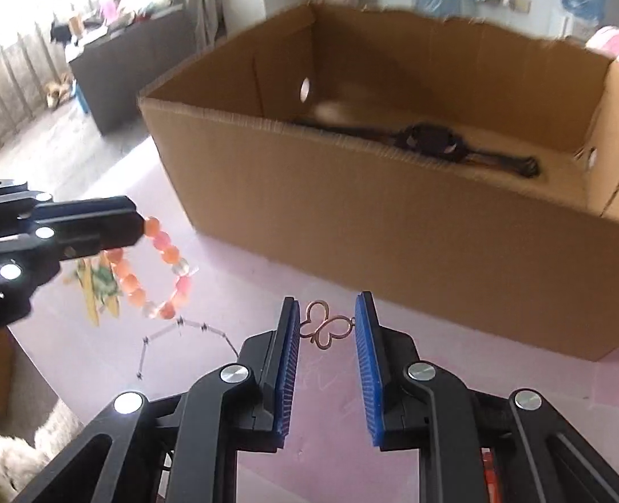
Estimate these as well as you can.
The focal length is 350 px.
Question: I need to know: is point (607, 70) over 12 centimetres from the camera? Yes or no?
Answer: yes

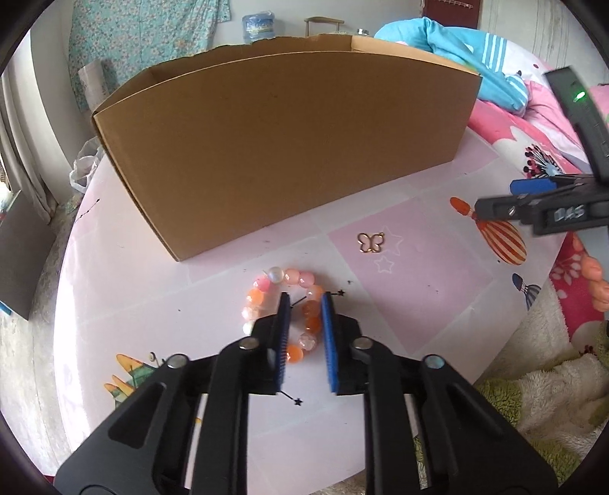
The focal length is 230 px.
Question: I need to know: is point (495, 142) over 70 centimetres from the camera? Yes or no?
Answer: no

